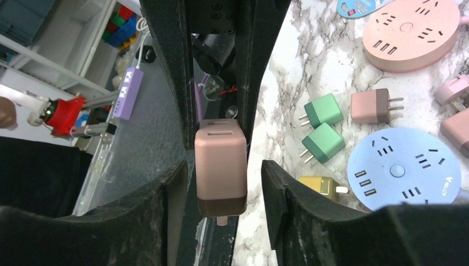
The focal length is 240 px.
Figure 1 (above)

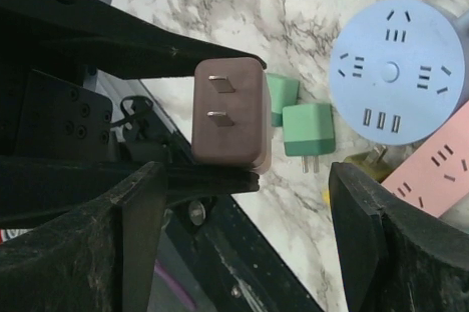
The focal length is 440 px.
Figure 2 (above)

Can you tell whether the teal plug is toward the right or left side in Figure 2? Right
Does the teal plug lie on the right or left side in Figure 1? Right
